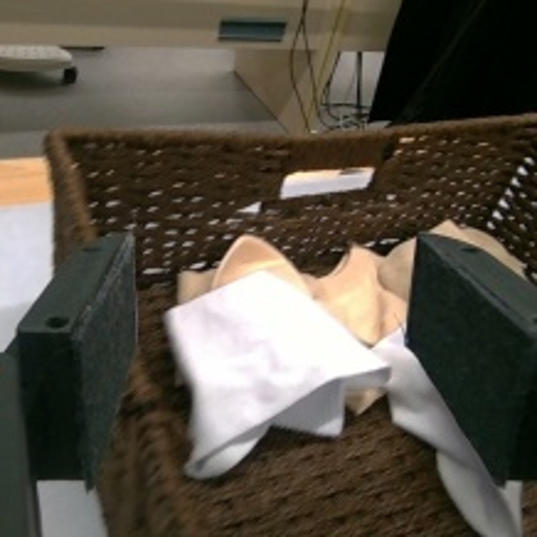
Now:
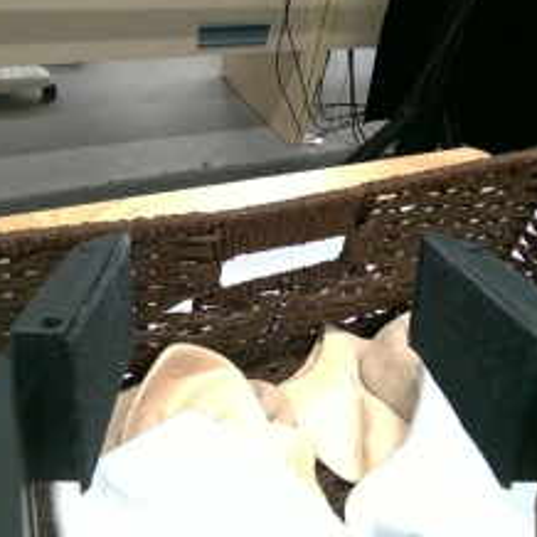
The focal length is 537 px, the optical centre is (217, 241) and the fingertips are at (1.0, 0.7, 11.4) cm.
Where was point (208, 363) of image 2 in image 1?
[266, 254]
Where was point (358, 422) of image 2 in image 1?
[376, 308]
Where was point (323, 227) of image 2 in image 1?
[360, 157]
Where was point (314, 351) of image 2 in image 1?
[343, 260]
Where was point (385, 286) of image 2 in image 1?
[400, 215]
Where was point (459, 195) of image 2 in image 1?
[461, 146]
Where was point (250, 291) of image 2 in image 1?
[300, 204]
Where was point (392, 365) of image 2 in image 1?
[403, 270]
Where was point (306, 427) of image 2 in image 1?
[339, 307]
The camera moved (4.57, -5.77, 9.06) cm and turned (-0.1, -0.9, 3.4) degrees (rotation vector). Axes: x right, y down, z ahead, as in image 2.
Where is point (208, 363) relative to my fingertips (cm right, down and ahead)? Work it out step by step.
In image 1: (266, 254)
Lens distortion: small
Corrected for the turn = (266, 254) rotated by (0.1, 0.9, -3.4) degrees = (275, 250)
Disparity in y = 250 − 363 = -113 px
Pixels from centre = 250 − 241 = 9 px
Depth = (focal length × move down − pixels from centre × move ahead) ÷ disparity = (537 × (-5.77) − 9 × 9.06) ÷ (-113) = (-3098.49 − 81.54) ÷ (-113) = -3180.03 ÷ (-113) = 28.1 cm
Right of the camera = (x − centre x) × depth ÷ focal length = (208 − 217) × 28.1 ÷ 537 = -0.5 cm
Down from the camera = (y − centre y) × depth ÷ focal length = (363 − 241) × 28.1 ÷ 537 = 6.4 cm
From the fingertips = (right, down, depth) − fingertips = (-0.5, 6.4, 28.1) − (1.0, 0.7, 11.4) = (-1.5, 5.7, 16.7) cm
Would closing now pinch that exact spot? no
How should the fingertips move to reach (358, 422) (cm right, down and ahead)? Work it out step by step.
In image 1: (376, 308)
Lens distortion: small
Corrected for the turn = (376, 308) rotated by (0.1, 0.9, -3.4) degrees = (389, 298)
Disparity in y = 298 − 422 = -124 px
Pixels from centre = 298 − 241 = 57 px
Depth = (focal length × move down − pixels from centre × move ahead) ÷ disparity = (537 × (-5.77) − 57 × 9.06) ÷ (-124) = (-3098.49 − 516.42) ÷ (-124) = -3614.91 ÷ (-124) = 29.2 cm
Right of the camera = (x − centre x) × depth ÷ focal length = (358 − 217) × 29.2 ÷ 537 = 7.7 cm
Down from the camera = (y − centre y) × depth ÷ focal length = (422 − 241) × 29.2 ÷ 537 = 9.8 cm
From the fingertips = (right, down, depth) − fingertips = (7.7, 9.8, 29.2) − (1.0, 0.7, 11.4) = (6.7, 9.1, 17.8) cm
Would closing now pinch that exact spot? no
